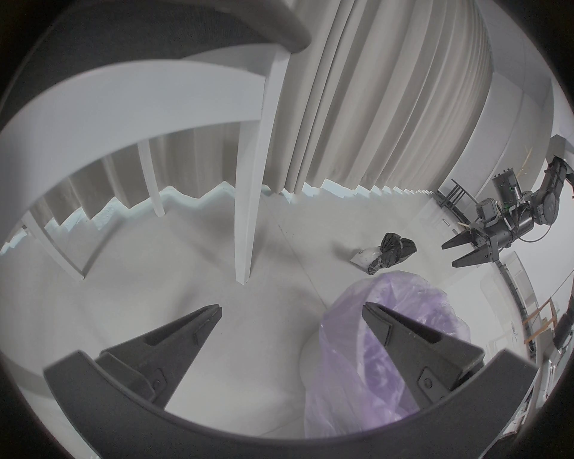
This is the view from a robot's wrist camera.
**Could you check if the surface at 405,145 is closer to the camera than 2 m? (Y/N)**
Y

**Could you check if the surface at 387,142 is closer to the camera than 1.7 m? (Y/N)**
Y

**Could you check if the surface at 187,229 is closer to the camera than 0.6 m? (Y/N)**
Y

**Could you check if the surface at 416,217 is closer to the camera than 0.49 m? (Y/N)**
N

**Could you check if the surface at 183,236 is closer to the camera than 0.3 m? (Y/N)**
N

